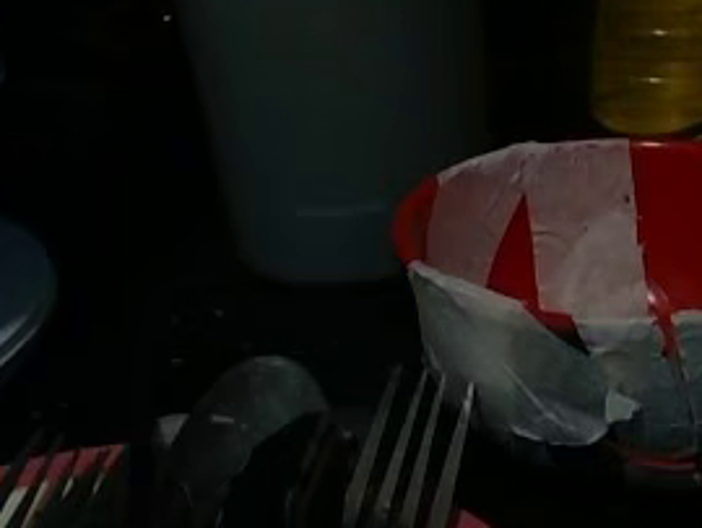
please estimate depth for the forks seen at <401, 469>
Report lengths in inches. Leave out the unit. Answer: 9.8
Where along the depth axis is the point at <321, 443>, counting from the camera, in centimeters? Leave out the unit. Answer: 10.0
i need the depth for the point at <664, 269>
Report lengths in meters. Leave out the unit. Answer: 0.340
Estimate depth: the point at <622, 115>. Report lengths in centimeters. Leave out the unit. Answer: 47.5
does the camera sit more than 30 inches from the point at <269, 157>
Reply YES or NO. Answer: NO
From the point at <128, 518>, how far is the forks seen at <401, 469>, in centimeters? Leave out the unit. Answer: 6.3
